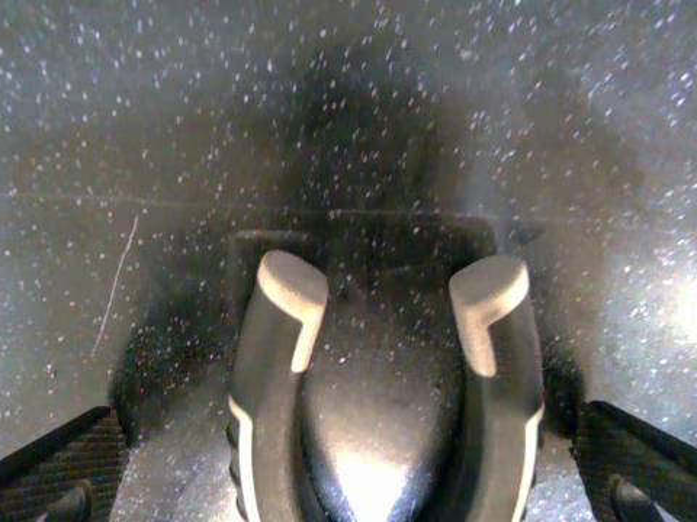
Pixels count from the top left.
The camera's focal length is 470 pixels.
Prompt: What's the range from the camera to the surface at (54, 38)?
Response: Roughly 7.6 cm.

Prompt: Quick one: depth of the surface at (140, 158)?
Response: Depth: 8.1 cm.

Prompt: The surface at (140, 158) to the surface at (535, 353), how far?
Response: The distance is about 7.6 cm.

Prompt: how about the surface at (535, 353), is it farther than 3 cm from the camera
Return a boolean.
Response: True

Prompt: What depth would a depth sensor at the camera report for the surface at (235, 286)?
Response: About 8.8 cm from the camera.

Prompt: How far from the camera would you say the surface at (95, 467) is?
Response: Somewhere near 9.0 cm.

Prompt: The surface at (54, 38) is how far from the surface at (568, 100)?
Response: They're about 8.7 cm apart.

